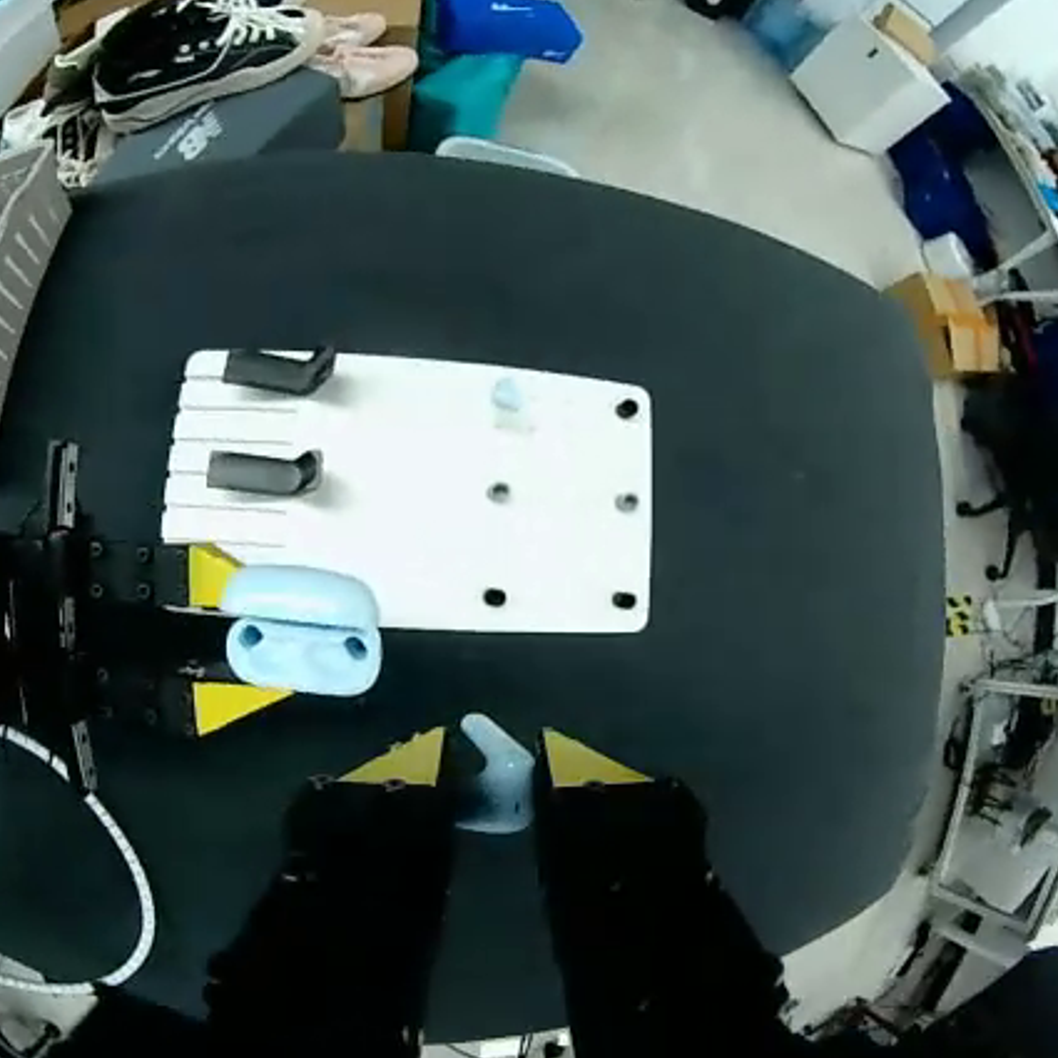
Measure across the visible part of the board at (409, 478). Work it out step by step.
Actual size ≈ 15.9 cm
Edge pixels: (403, 629), (414, 360)
Apparent size = √((414 - 403)² + (629 - 360)²) = 269 px
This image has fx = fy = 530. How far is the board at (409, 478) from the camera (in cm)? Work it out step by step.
Distance = focal length · actual size / apparent size = 530 · 15.9 / 269 = 31.3 cm
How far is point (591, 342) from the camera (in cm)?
33.4
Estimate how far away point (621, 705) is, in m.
0.32
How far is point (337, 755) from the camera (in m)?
0.28
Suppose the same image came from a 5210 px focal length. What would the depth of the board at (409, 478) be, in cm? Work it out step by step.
Distance = focal length · actual size / apparent size = 5210 · 15.9 / 269 = 308.0 cm
